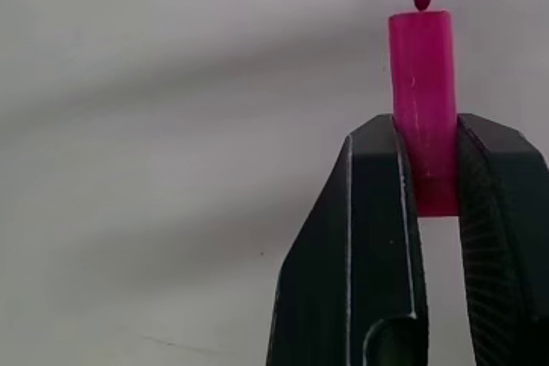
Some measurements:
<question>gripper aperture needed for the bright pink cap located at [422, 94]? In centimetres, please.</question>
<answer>Approximately 1.0 cm.</answer>
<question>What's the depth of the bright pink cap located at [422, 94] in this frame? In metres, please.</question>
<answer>I'd say 0.095 m.</answer>
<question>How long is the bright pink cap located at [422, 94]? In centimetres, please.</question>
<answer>3.3 cm.</answer>
